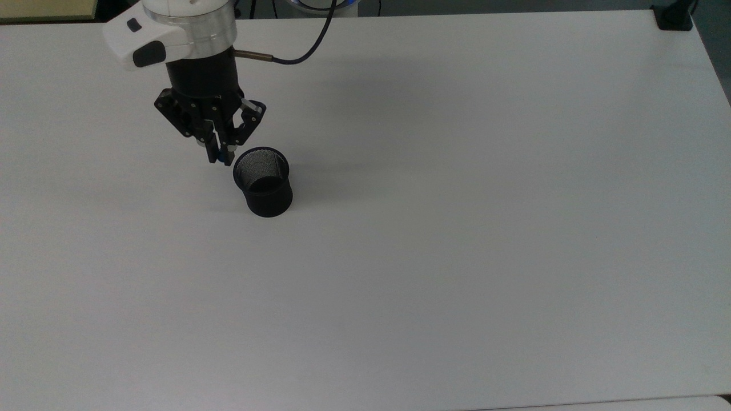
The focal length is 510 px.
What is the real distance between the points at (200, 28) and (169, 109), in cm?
15.4
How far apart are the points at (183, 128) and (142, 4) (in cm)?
16.5
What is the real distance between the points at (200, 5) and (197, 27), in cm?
2.1
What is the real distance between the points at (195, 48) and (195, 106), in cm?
10.0
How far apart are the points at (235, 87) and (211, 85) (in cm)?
3.7
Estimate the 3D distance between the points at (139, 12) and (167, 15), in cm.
4.2
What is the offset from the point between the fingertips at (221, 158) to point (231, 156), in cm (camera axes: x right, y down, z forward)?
1.7, -0.2, -1.6
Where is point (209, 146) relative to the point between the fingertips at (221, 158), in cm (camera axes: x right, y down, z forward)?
-0.8, -1.4, -2.9
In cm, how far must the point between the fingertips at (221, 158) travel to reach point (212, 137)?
3.6
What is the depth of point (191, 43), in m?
0.51
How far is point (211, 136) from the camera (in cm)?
66.1
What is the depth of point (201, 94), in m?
0.56
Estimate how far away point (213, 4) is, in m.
0.49
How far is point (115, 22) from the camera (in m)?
0.51
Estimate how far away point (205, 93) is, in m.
0.56
